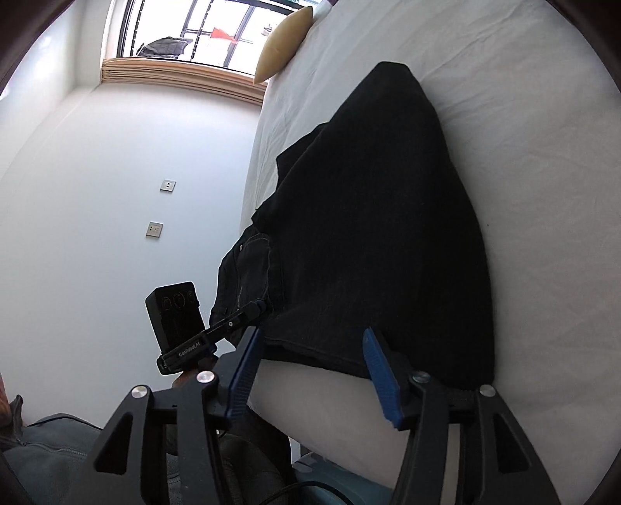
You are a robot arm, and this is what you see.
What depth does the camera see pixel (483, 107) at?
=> 8.7 centimetres
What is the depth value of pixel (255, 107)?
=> 201.6 centimetres
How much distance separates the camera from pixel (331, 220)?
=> 18.2 centimetres
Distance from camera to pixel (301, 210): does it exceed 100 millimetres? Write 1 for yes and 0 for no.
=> 1
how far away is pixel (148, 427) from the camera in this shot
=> 4.7 centimetres
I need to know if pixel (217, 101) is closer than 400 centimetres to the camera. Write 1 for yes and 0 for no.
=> 1
